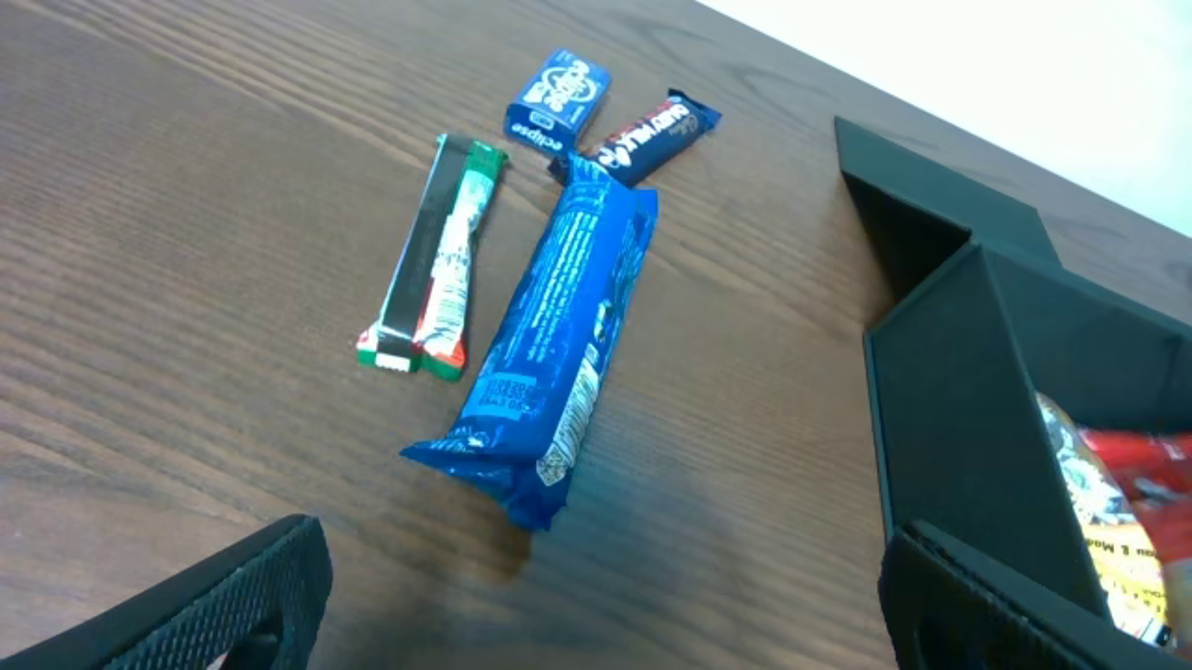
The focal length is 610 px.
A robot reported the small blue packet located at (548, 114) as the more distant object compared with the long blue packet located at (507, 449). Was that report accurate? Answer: yes
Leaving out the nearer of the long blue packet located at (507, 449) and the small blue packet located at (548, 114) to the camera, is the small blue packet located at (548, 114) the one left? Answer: yes
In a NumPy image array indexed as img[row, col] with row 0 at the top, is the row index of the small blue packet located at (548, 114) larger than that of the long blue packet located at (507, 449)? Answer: no
